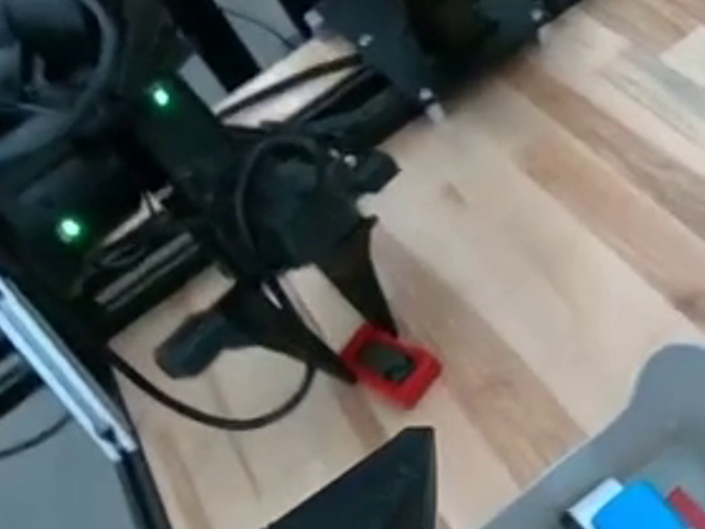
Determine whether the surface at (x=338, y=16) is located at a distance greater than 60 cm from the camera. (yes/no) yes
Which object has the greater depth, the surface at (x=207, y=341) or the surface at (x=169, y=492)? the surface at (x=169, y=492)
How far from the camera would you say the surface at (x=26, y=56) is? 44.5 cm
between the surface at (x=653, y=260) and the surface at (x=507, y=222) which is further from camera the surface at (x=507, y=222)
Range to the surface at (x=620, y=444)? 37.5 cm
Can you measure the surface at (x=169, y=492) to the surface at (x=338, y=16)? 43.7 cm
